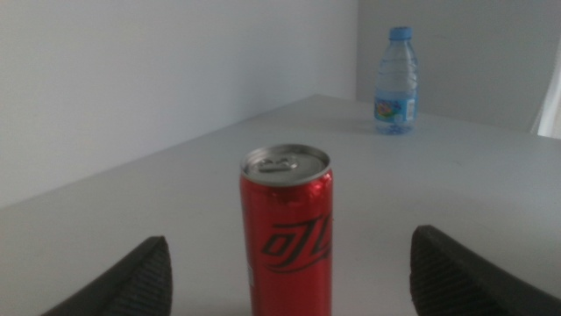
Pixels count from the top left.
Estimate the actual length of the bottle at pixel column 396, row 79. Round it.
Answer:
16 centimetres
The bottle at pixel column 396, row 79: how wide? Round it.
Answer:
6 centimetres
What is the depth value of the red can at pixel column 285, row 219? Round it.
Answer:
20 centimetres
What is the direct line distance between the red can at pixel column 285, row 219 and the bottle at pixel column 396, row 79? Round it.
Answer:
46 centimetres
